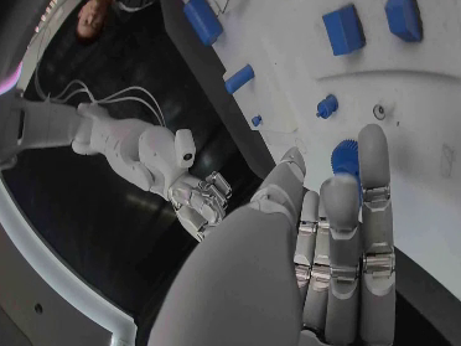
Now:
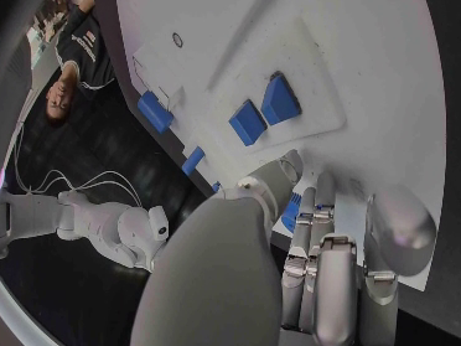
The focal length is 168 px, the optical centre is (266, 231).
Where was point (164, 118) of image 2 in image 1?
[211, 28]
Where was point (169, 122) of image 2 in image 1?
[216, 34]
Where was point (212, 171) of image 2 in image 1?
[256, 101]
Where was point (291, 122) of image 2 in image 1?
[403, 47]
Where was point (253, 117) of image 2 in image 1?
[352, 25]
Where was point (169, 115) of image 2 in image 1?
[217, 26]
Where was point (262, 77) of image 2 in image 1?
out of view
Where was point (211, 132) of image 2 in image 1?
[271, 48]
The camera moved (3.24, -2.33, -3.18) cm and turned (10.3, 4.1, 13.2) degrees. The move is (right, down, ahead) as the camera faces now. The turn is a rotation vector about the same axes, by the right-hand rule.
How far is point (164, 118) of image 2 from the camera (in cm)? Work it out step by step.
Match in image 1: (211, 28)
Lens distortion: too large to triangulate
Depth ~ 21.6 cm
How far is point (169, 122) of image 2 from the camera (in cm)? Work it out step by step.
Match in image 1: (216, 34)
Lens distortion: too large to triangulate
Depth ~ 22.6 cm
